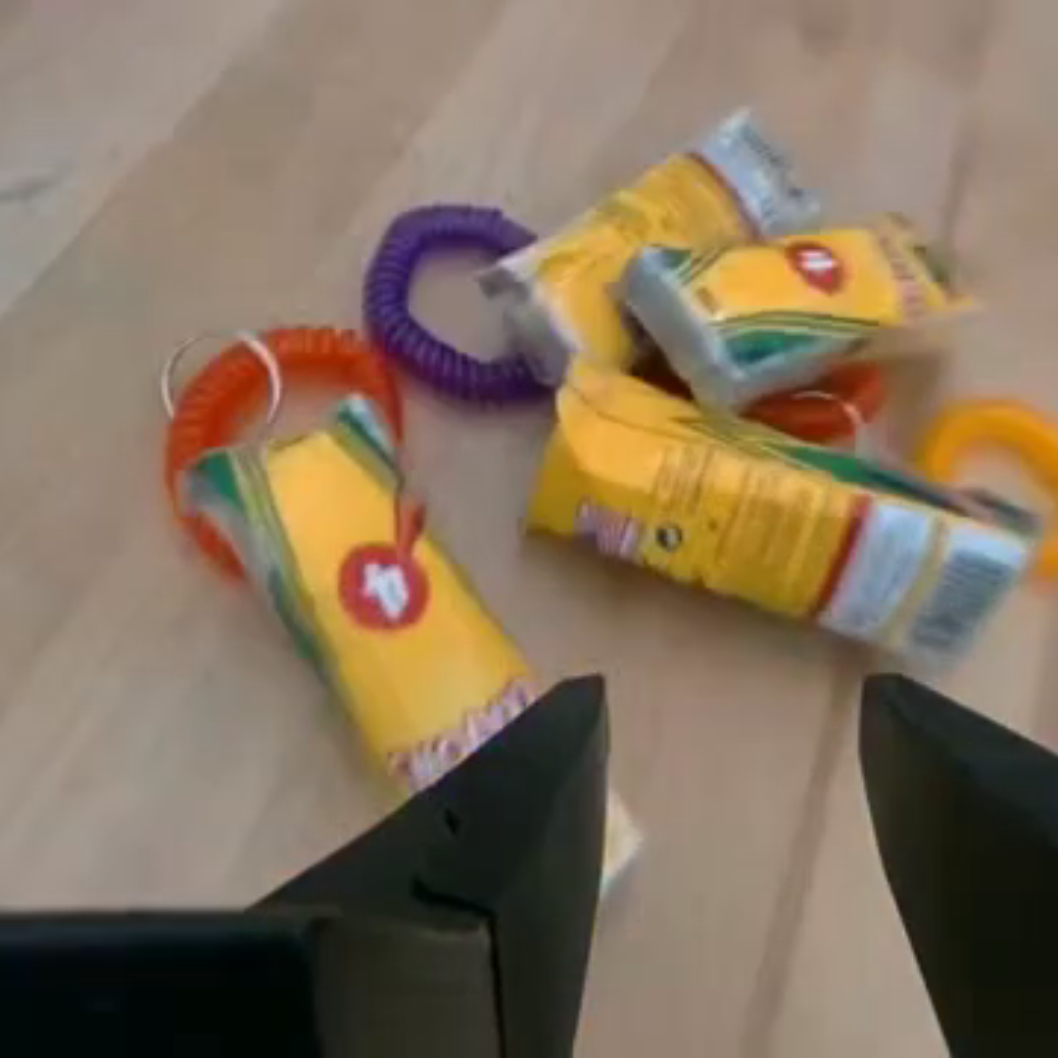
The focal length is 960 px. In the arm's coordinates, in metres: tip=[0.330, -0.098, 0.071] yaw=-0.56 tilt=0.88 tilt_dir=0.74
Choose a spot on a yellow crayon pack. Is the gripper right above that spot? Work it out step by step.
Yellow crayon pack: pixel (771, 518)
Where the gripper would land: (586, 826)
Error right in the picture: about 0.025 m
Error up in the picture: about 0.050 m
Picture right, in the arm's axes = (cos(yaw), sin(yaw)) = (cos(-0.56), sin(-0.56)) = (0.847, -0.531)
Picture up, in the arm's axes = (-sin(yaw), cos(yaw)) = (0.531, 0.847)
Move = error right * picture right + error up * picture up = 0.025 * (0.847, -0.531) + 0.050 * (0.531, 0.847) = (0.048, 0.029) m
New position = tip + move = (0.330, -0.098) + (0.048, 0.029) = (0.378, -0.069) m
Length of the move = sqrt(0.048^2 + 0.029^2) = 0.056 m
Lined up (within 0.02 m)? 0.056 >= 0.02, so no
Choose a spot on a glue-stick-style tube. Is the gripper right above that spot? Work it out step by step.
Glue-stick-style tube: pixel (386, 618)
Where the gripper would land: (586, 826)
Error right in the picture: about -0.040 m
Error up in the picture: about 0.024 m
Picture right, in the arm's axes = (cos(yaw), sin(yaw)) = (cos(-0.56), sin(-0.56)) = (0.847, -0.531)
Picture up, in the arm's axes = (-sin(yaw), cos(yaw)) = (0.531, 0.847)
Move = error right * picture right + error up * picture up = -0.040 * (0.847, -0.531) + 0.024 * (0.531, 0.847) = (-0.021, 0.042) m
New position = tip + move = (0.330, -0.098) + (-0.021, 0.042) = (0.309, -0.056) m
Length of the move = sqrt((-0.021)^2 + 0.042^2) = 0.047 m
Lined up (within 0.02 m)? 0.047 >= 0.02, so no
